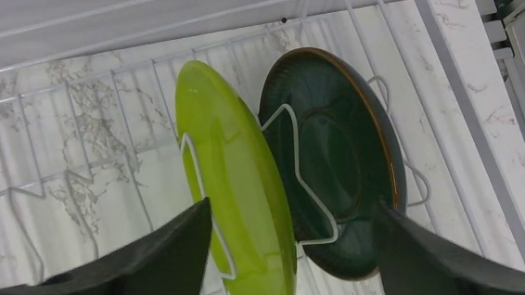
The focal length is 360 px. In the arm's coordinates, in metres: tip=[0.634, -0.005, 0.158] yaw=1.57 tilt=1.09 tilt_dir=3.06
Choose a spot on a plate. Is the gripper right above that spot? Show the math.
Plate: pixel (349, 128)
Spot straight below the gripper: (290, 210)
Error right in the picture ≈ 0.032 m
Error up in the picture ≈ 0.041 m
Picture right, in the arm's axes = (cos(yaw), sin(yaw)) = (cos(1.57), sin(1.57)) = (0.001, 1.000)
Picture up, in the arm's axes = (-sin(yaw), cos(yaw)) = (-1.000, 0.001)
Move = error right × picture right + error up × picture up = 0.032 × (0.001, 1.000) + 0.041 × (-1.000, 0.001) = (-0.041, 0.032) m
New position = tip + move = (0.634, -0.005) + (-0.041, 0.032) = (0.593, 0.027) m
Distance to move = √((-0.041)² + 0.032²) = 0.052 m
Lined up (within 0.02 m)? 0.052 ≥ 0.02, so no
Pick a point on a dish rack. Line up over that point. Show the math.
Dish rack: pixel (114, 100)
Spot straight below the gripper: (290, 210)
Error right in the picture ≈ -0.118 m
Error up in the picture ≈ 0.094 m
Picture right, in the arm's axes = (cos(yaw), sin(yaw)) = (cos(1.57), sin(1.57)) = (0.001, 1.000)
Picture up, in the arm's axes = (-sin(yaw), cos(yaw)) = (-1.000, 0.001)
Move = error right × picture right + error up × picture up = -0.118 × (0.001, 1.000) + 0.094 × (-1.000, 0.001) = (-0.094, -0.118) m
New position = tip + move = (0.634, -0.005) + (-0.094, -0.118) = (0.540, -0.123) m
Distance to move = √((-0.094)² + (-0.118)²) = 0.151 m
Lined up before the move (within 0.02 m)? 0.151 ≥ 0.02, so no
